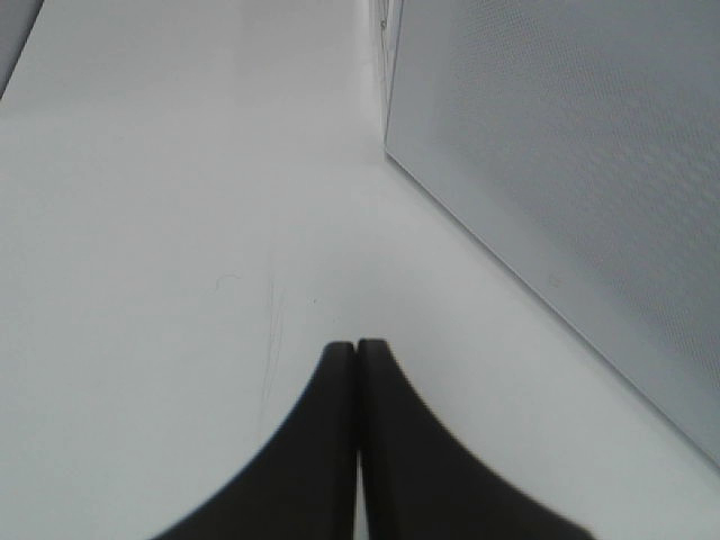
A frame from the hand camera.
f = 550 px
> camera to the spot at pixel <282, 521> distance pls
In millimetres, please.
61 mm
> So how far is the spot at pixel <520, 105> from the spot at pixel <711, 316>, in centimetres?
14.8 cm
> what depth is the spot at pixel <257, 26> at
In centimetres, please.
55.7 cm
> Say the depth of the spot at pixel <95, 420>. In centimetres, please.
35.4 cm
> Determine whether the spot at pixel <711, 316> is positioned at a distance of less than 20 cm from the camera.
no
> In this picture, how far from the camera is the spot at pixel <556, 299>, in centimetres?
38.8 cm
